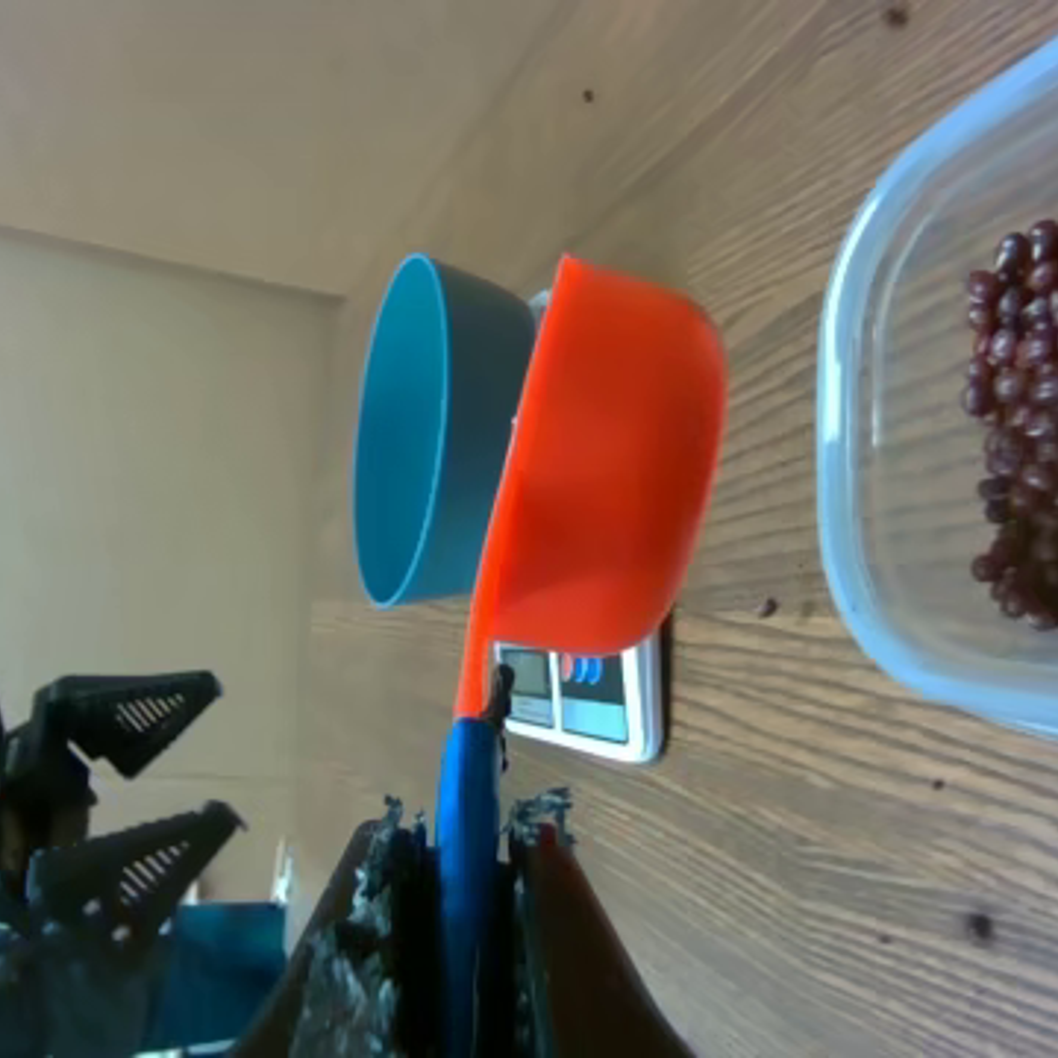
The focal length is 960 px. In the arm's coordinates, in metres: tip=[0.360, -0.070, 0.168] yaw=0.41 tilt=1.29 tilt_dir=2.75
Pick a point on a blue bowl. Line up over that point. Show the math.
Blue bowl: pixel (451, 339)
Going straight down, the gripper lands: right of the picture
Offset right in the picture ≈ -0.226 m
Offset up in the picture ≈ 0.196 m
Picture right, in the arm's axes = (cos(yaw), sin(yaw)) = (cos(0.41), sin(0.41)) = (0.917, 0.399)
Picture up, in the arm's axes = (-sin(yaw), cos(yaw)) = (-0.399, 0.917)
Move = offset right * picture right + offset up * picture up = -0.226 * (0.917, 0.399) + 0.196 * (-0.399, 0.917) = (-0.285, 0.090) m
New position = tip + move = (0.360, -0.070) + (-0.285, 0.090) = (0.075, 0.020) m
Length of the move = sqrt((-0.285)^2 + 0.090^2) = 0.299 m
Lined up already (within 0.02 m)? 0.299 >= 0.02, so no
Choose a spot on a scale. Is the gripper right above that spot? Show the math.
Scale: pixel (589, 700)
Going straight down, the gripper lands: right of the picture
Offset right in the picture ≈ -0.288 m
Offset up in the picture ≈ 0.066 m
Picture right, in the arm's axes = (cos(yaw), sin(yaw)) = (cos(0.41), sin(0.41)) = (0.917, 0.399)
Picture up, in the arm's axes = (-sin(yaw), cos(yaw)) = (-0.399, 0.917)
Move = offset right * picture right + offset up * picture up = -0.288 * (0.917, 0.399) + 0.066 * (-0.399, 0.917) = (-0.290, -0.054) m
New position = tip + move = (0.360, -0.070) + (-0.290, -0.054) = (0.070, -0.124) m
Length of the move = sqrt((-0.290)^2 + (-0.054)^2) = 0.295 m
Lined up (within 0.02 m)? 0.295 >= 0.02, so no
